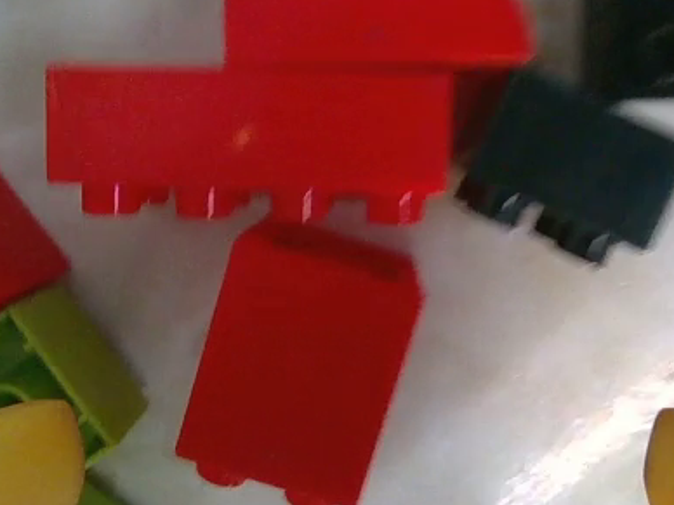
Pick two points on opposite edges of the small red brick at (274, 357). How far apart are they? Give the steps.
True size ≈ 3.1 cm
Edges: (208, 337), (392, 394)
Size in the image = √((392 − 208)² + (394 − 337)²) = 193 px
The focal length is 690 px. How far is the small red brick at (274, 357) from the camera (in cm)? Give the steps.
Depth = focal length × true size / size in the image = 690 × 3.1 / 193 = 11.1 cm
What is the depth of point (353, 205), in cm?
13.8
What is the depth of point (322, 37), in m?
0.105
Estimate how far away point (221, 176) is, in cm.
10.8
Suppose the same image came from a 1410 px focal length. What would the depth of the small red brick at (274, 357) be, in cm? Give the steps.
Depth = focal length × true size / size in the image = 1410 × 3.1 / 193 = 22.6 cm
